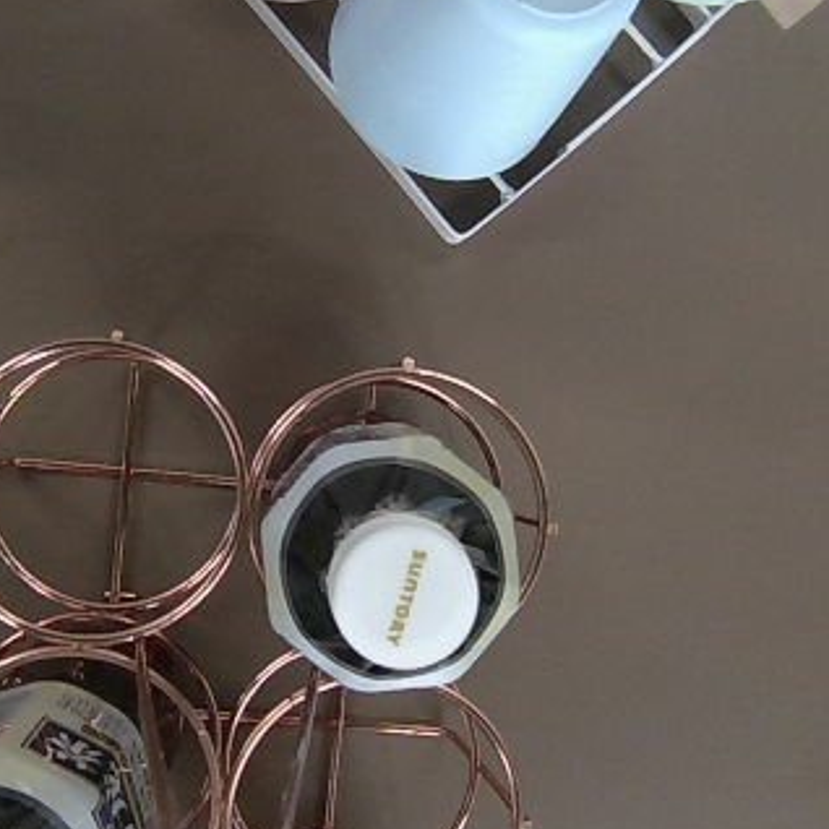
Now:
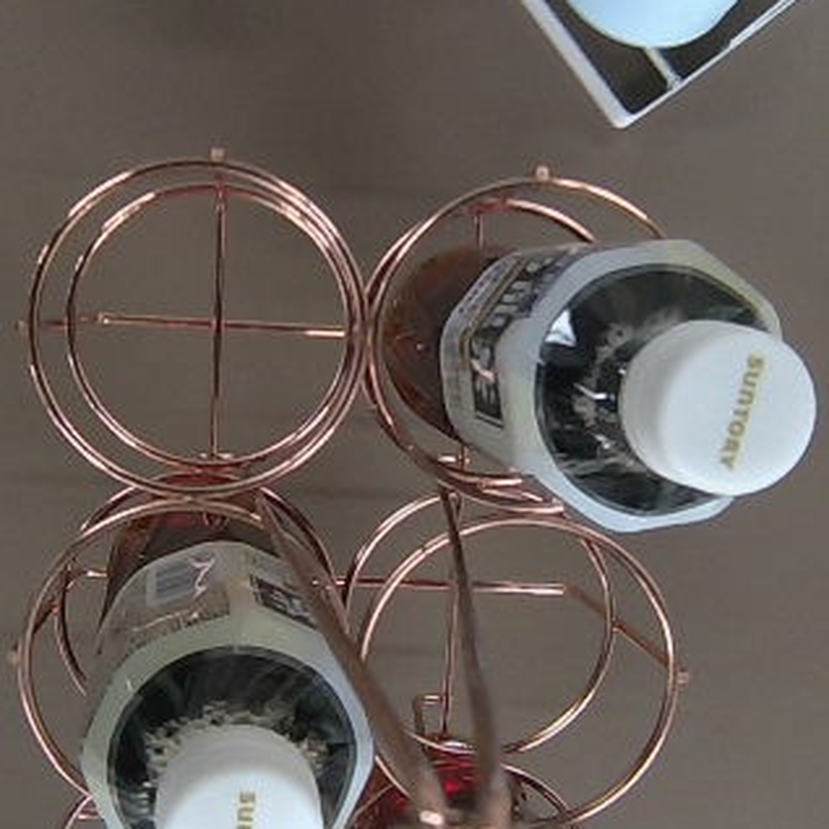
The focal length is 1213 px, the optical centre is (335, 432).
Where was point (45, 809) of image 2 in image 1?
out of view
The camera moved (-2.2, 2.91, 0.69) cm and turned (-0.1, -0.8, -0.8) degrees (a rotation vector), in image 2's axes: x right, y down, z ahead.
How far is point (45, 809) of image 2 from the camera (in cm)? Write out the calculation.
Match in image 1: out of view, so can't triangulate
Depth by eye ≈ 44.6 cm
